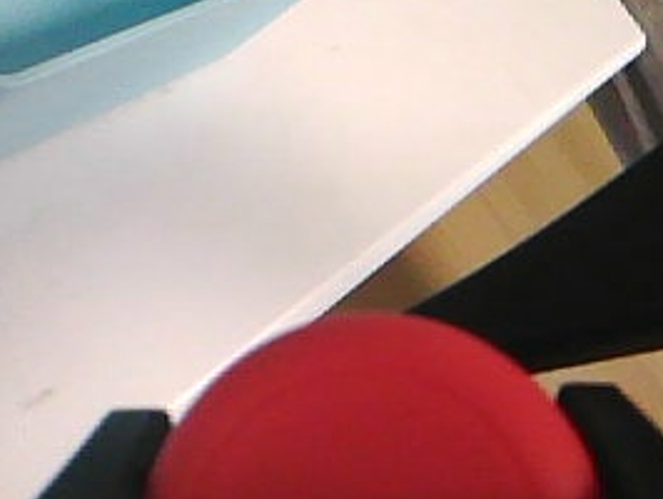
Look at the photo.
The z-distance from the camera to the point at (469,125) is 623 millimetres.
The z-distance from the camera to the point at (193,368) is 446 millimetres.
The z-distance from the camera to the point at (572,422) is 98 millimetres.
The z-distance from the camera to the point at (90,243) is 440 millimetres.
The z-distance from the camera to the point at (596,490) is 93 millimetres.
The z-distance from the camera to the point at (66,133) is 453 millimetres.
